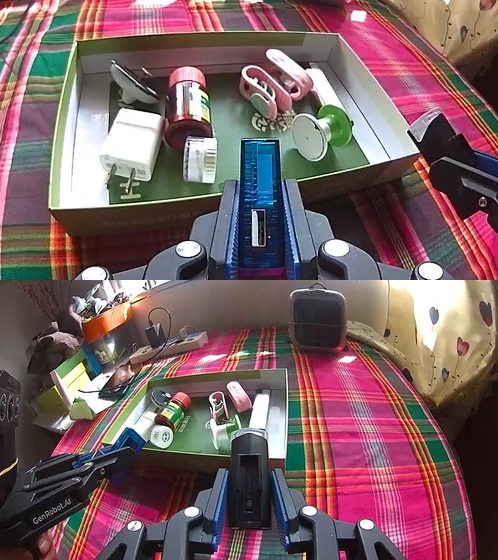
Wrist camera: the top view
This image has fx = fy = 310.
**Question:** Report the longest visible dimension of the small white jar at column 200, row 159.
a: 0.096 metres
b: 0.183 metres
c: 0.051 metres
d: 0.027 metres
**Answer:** d: 0.027 metres

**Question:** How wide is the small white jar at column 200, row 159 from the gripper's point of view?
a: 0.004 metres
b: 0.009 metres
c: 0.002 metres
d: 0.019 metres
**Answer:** d: 0.019 metres

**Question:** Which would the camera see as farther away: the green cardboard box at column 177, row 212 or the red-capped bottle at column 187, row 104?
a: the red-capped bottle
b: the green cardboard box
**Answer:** a: the red-capped bottle

